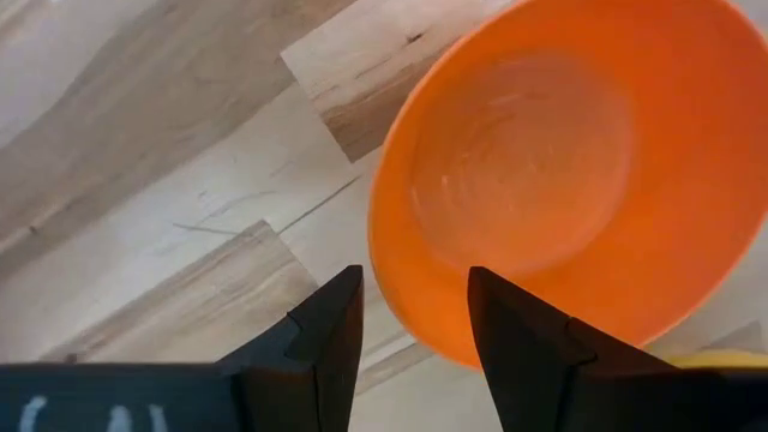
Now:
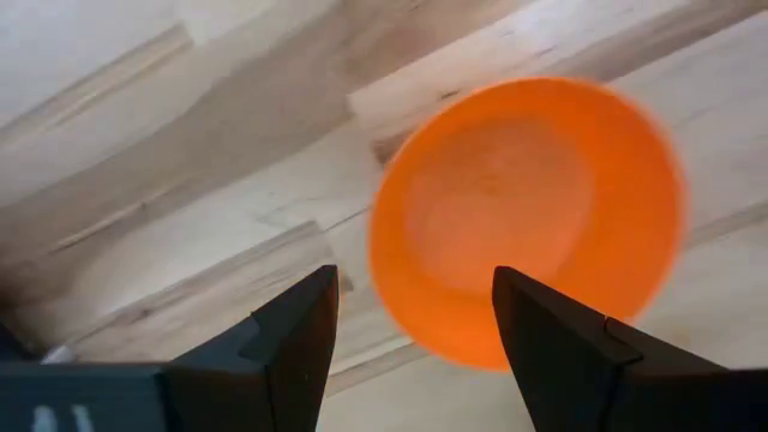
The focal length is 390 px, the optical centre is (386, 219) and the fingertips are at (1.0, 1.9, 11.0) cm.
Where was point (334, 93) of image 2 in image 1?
[261, 51]
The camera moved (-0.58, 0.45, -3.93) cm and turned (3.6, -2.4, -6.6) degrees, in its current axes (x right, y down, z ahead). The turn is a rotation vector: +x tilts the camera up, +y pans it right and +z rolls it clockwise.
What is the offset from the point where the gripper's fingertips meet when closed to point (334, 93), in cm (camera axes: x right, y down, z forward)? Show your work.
Same point in image 1: (261, 51)
Lens distortion: small
With the camera's turn undone = (261, 51) rotated by (-3.6, 2.4, 6.6) degrees = (300, 69)
Parallax in x = 300 − 334 = -34 px
Pixels from centre = 300 − 386 = -86 px
Depth = (focal length × move right − pixels from centre × move ahead) ÷ parallax = (390 × (-0.58) − (-86) × (-3.93)) ÷ (-34) = (-226.2 − 337.98) ÷ (-34) = -564.18 ÷ (-34) = 16.6 cm
Right of the camera = (x − centre x) × depth ÷ focal length = (334 − 386) × 16.6 ÷ 390 = -2.2 cm
Down from the camera = (y − centre y) × depth ÷ focal length = (93 − 219) × 16.6 ÷ 390 = -5.4 cm
From the fingertips = (right, down, depth) − fingertips = (-2.2, -5.4, 16.6) − (1.0, 1.9, 11.0) = (-3.2, -7.3, 5.6) cm
Between the fingers? no
